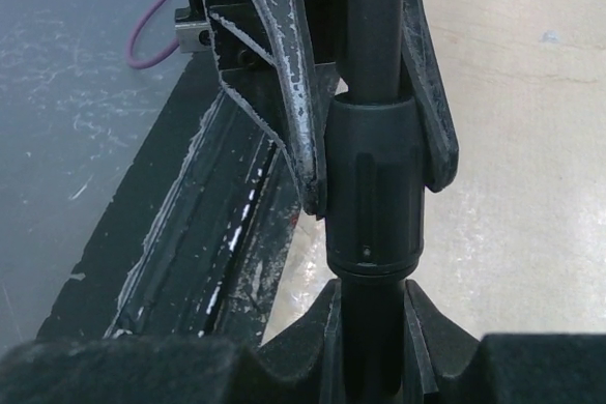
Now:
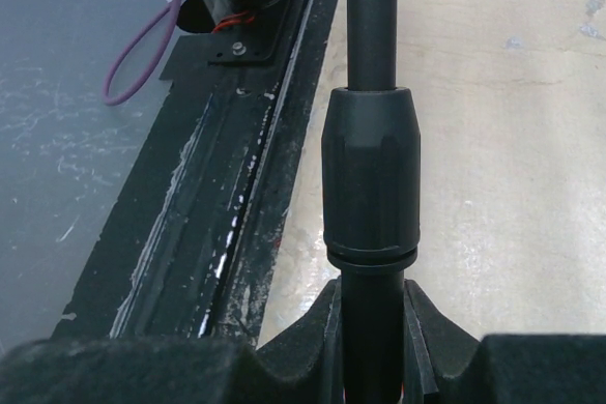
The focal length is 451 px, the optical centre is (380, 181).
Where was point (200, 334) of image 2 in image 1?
[210, 305]
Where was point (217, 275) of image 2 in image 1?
[230, 247]
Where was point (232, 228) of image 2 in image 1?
[249, 201]
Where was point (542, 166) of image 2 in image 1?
[572, 165]
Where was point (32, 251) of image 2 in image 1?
[43, 207]
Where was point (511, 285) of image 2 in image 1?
[532, 284]
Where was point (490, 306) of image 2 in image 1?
[510, 303]
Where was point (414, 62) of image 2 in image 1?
[447, 48]
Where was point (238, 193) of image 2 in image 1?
[257, 166]
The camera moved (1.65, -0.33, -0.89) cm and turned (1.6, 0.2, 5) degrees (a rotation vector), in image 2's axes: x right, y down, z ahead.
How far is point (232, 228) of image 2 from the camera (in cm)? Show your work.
Same point in image 1: (249, 201)
Lens distortion: small
Without the rotation = (249, 201) rotated by (-1.6, -0.2, -5) degrees = (250, 225)
Shift in x = 250 - 232 = 18 px
Pixels from centre = 250 - 380 = -130 px
Depth = (focal length × move right - pixels from centre × move ahead) / shift = (451 × 1.65 - (-130) × (-0.89)) / 18 = (744.15 - 115.7) / 18 = 628.45 / 18 = 34.9 cm
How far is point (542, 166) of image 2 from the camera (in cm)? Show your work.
Same point in image 1: (572, 165)
Lens distortion: small
Without the rotation = (572, 165) rotated by (-1.6, -0.2, -5) degrees = (568, 161)
Shift in x = 568 - 542 = 26 px
Pixels from centre = 568 - 380 = 188 px
Depth = (focal length × move right - pixels from centre × move ahead) / shift = (451 × 1.65 - 188 × (-0.89)) / 26 = (744.15 - (-167.32)) / 26 = 911.47 / 26 = 35.1 cm
